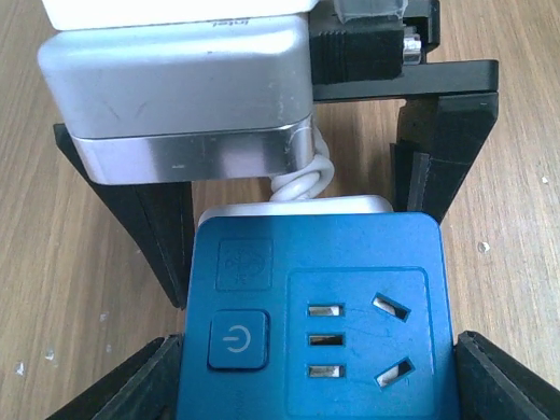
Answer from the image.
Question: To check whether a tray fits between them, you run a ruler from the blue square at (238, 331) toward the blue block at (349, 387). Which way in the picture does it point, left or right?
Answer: Right

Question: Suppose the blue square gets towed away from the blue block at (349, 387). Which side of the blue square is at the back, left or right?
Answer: Right

